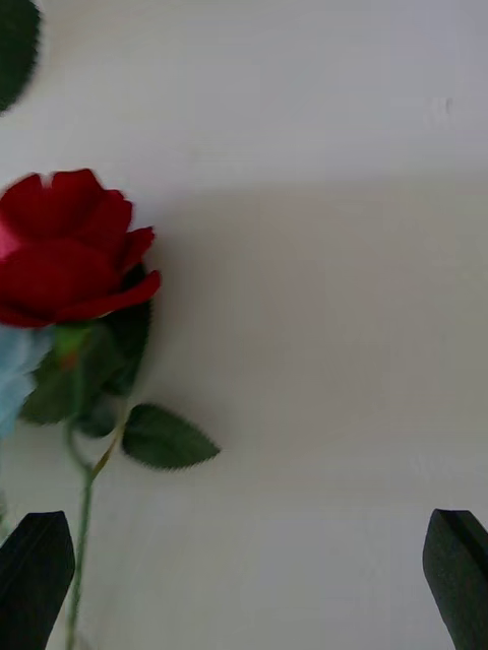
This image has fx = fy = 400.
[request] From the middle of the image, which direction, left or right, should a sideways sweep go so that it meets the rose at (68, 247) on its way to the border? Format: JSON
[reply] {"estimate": "left"}
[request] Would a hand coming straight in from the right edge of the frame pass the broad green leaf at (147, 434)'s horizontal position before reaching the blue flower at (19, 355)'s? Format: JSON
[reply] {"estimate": "yes"}
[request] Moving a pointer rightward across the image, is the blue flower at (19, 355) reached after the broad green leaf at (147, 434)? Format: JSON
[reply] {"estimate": "no"}
